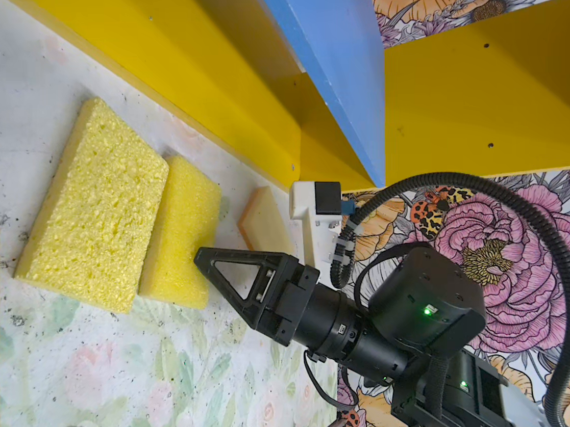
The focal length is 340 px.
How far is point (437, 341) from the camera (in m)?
0.259
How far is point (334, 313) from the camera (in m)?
0.298
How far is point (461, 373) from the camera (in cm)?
29.8
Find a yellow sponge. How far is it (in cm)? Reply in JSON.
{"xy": [85, 249], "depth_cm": 22.0}
